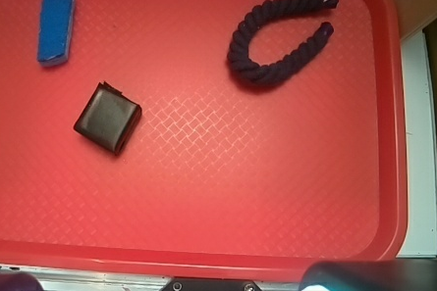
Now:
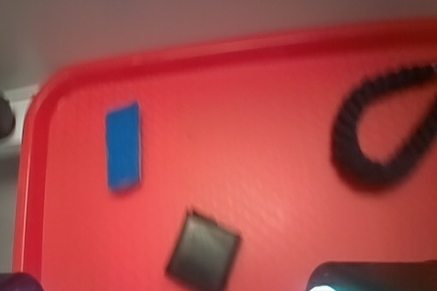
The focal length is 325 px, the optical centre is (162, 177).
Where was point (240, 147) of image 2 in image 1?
[154, 41]
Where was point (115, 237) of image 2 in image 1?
[39, 103]
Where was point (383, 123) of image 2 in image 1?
[273, 39]
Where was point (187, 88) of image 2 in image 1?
out of view
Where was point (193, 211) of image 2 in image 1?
[108, 88]
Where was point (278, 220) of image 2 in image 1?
[174, 104]
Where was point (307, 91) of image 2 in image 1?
[218, 3]
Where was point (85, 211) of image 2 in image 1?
[16, 79]
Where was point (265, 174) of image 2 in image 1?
[171, 66]
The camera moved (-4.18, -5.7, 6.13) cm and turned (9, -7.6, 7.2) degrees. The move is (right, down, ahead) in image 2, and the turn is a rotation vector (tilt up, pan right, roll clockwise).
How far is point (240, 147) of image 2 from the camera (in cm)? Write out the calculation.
In image 1: (154, 41)
Lens distortion: small
With the camera's turn undone = (154, 41) rotated by (-9, 7.6, -7.2) degrees = (183, 97)
Shift in x = 183 - 240 = -57 px
Pixels from centre = 183 - 162 = 21 px
Depth = (focal length · move right - pixels from centre · move ahead) / shift = (325 · (-4.18) - 21 · 6.13) / (-57) = (-1358.5 - 128.73) / (-57) = -1487.23 / (-57) = 26.1 cm
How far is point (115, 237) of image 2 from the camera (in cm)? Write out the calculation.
In image 1: (39, 103)
Lens distortion: small
With the camera's turn undone = (39, 103) rotated by (-9, 7.6, -7.2) degrees = (83, 169)
Shift in y = 169 - 237 = -68 px
Pixels from centre = 169 - 177 = -8 px
Depth = (focal length · move down - pixels from centre · move ahead) / shift = (325 · (-5.7) - (-8) · 6.13) / (-68) = (-1852.5 - (-49.04)) / (-68) = -1803.46 / (-68) = 26.5 cm
